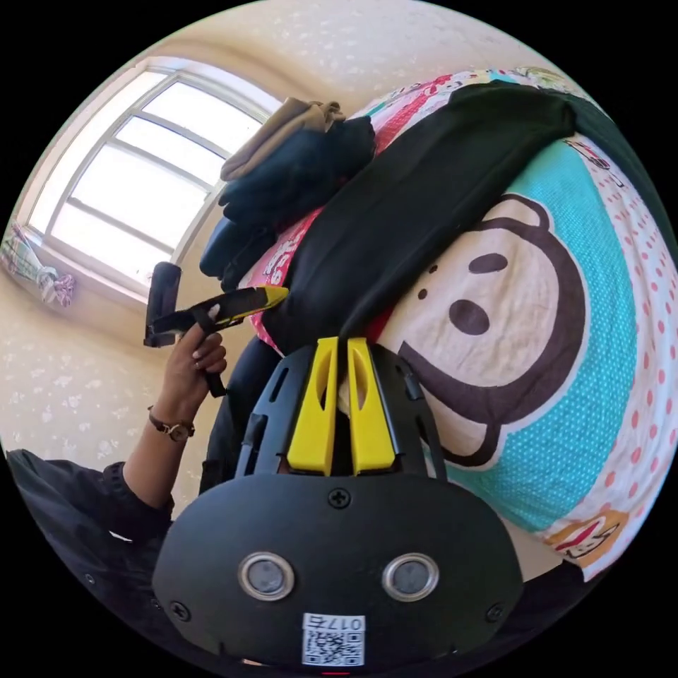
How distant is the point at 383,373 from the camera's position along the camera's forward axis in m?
0.09

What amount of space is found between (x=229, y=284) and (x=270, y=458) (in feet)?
1.84

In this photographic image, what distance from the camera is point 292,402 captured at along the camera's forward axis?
79mm

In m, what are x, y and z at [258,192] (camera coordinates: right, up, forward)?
(-0.156, 0.296, 0.296)

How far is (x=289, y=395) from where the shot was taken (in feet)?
0.27

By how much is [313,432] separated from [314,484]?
0.073 ft

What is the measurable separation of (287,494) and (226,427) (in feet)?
0.91

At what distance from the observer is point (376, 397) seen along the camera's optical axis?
0.08 m

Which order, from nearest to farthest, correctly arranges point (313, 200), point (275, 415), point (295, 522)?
point (295, 522), point (275, 415), point (313, 200)

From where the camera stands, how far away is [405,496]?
0.04 metres

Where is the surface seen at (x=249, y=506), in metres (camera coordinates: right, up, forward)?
(-0.025, -0.044, 0.041)

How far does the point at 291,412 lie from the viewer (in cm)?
7.5

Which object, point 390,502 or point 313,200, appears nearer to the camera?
point 390,502

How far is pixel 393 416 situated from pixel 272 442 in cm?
4.7

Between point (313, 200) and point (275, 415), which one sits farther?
point (313, 200)

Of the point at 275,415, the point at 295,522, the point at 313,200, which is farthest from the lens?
the point at 313,200

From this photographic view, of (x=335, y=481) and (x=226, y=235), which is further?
(x=226, y=235)

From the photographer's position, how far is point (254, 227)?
0.37 m

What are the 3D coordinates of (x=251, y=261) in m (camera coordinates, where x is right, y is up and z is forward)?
(-0.221, 0.212, 0.444)

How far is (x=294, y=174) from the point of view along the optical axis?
271 mm

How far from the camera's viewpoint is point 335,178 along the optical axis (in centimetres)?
28.7

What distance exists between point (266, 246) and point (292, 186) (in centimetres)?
16.5

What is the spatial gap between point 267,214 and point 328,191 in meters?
0.13
